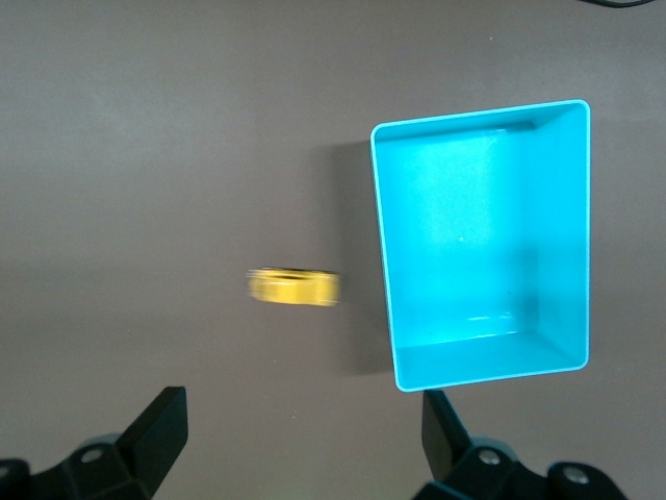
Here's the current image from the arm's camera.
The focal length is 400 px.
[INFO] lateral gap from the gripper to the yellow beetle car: 2.6 inches left.
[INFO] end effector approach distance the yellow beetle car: 15.6 inches.
